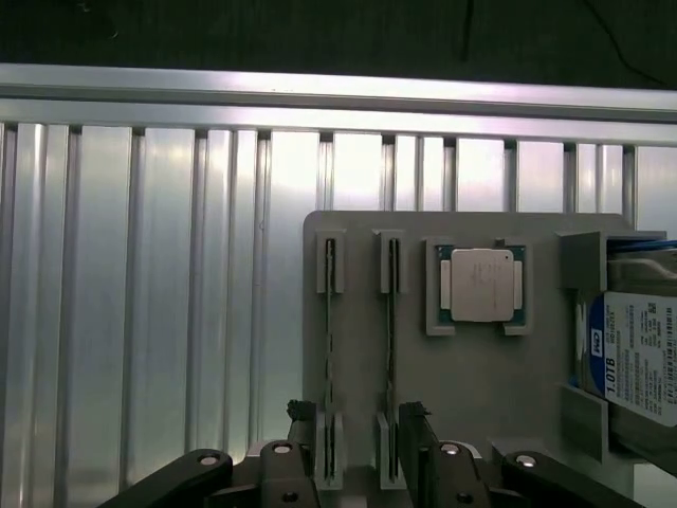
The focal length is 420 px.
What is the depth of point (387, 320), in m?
0.252
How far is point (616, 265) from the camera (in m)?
0.219
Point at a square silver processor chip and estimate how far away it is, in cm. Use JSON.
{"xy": [482, 272], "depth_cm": 24.4}
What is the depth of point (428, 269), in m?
0.247
